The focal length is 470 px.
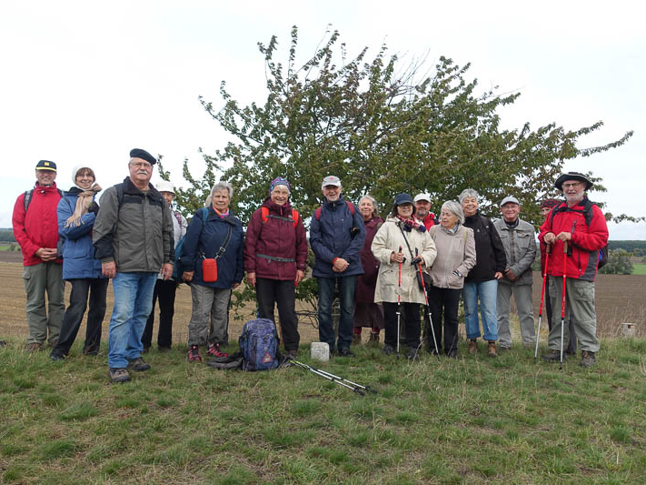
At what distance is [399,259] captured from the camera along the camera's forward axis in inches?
245

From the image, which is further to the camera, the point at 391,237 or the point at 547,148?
the point at 547,148

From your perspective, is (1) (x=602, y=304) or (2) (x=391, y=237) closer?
(2) (x=391, y=237)

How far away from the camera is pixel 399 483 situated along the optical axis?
3.11 m

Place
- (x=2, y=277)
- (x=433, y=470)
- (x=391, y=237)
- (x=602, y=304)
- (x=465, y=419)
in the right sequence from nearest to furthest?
(x=433, y=470) < (x=465, y=419) < (x=391, y=237) < (x=602, y=304) < (x=2, y=277)

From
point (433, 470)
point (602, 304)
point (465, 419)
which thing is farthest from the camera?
point (602, 304)

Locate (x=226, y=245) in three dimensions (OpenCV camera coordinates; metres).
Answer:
(-1.26, 0.03, 6.04)

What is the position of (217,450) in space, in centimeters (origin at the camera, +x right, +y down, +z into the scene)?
(-80, 157, 351)

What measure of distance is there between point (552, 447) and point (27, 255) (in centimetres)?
616

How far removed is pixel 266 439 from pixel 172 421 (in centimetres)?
87

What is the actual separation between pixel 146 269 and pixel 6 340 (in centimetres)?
328

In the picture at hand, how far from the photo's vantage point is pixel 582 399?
4.82 m

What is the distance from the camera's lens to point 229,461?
334 centimetres

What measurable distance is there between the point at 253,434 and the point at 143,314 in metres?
2.39

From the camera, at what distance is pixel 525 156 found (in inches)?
377

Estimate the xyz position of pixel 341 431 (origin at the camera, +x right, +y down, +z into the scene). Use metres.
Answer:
(0.15, 1.57, 3.88)

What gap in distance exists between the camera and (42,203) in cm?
591

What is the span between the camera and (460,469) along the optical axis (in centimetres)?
335

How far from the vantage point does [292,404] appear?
438cm

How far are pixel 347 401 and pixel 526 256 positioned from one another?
165 inches

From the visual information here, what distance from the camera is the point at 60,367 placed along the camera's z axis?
5230 mm

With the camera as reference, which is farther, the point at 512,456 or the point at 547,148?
the point at 547,148

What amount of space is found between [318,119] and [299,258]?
14.4 ft
